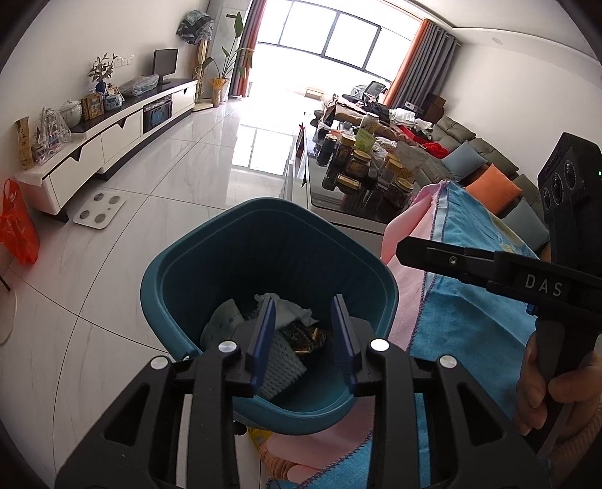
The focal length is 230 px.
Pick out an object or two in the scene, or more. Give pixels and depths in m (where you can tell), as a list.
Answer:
- white TV cabinet [113,128]
- white foam net sleeve [280,371]
- dark shiny wrapper [305,337]: 0.280 m
- pale paper cup [220,325]: 0.275 m
- blue towel [474,324]: 0.135 m
- orange bag [19,230]

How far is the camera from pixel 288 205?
0.26 metres

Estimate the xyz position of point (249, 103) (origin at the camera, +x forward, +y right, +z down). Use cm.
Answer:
(283.3, -77.7, -201.7)

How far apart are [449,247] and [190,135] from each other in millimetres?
2152

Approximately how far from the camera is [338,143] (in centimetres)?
97.6

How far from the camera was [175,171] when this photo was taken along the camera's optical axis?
1.31 meters

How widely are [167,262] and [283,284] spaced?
17.3cm

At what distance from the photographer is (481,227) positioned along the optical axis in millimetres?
278

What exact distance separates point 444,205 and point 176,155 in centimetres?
173.7

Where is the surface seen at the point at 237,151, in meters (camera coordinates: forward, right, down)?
(1.726, -0.536, -0.751)

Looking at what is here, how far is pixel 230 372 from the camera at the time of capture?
65 millimetres

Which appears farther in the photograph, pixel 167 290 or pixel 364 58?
pixel 364 58

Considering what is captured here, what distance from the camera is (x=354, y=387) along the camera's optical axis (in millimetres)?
64

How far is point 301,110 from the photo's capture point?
3196 millimetres

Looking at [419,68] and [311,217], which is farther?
[419,68]

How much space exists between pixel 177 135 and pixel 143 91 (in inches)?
21.67

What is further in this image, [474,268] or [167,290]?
[167,290]

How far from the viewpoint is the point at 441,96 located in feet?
8.62
